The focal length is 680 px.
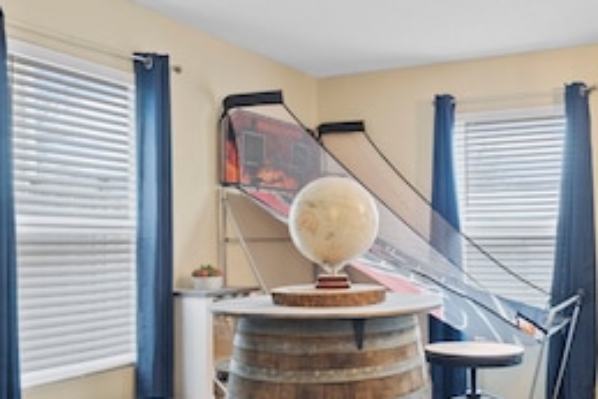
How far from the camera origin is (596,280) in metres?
3.96

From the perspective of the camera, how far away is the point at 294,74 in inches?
196

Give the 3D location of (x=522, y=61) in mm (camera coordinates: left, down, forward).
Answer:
(-1476, -913, 4331)

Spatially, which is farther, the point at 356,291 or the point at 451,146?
the point at 451,146

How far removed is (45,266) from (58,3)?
3.89 feet

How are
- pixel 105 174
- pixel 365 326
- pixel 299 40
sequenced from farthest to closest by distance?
pixel 299 40 → pixel 105 174 → pixel 365 326

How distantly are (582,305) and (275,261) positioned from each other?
203 centimetres

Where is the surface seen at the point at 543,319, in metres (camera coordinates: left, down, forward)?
(-1.27, 0.62, 3.31)

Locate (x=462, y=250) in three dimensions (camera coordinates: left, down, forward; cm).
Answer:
(-100, 31, 400)

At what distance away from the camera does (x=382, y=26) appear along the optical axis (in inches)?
155

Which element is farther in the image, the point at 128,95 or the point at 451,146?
the point at 451,146

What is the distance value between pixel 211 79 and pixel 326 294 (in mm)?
2507

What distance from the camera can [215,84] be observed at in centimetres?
429

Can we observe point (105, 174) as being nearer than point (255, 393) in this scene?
No

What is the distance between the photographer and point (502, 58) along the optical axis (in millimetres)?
4412

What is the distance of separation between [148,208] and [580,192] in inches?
98.2

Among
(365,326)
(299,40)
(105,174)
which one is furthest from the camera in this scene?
(299,40)

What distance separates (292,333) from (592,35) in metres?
2.96

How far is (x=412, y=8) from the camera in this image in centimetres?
361

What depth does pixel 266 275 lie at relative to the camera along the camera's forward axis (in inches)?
179

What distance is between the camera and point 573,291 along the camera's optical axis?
393 centimetres

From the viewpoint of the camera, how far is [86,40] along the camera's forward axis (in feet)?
11.5

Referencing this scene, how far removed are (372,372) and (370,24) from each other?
97.7 inches
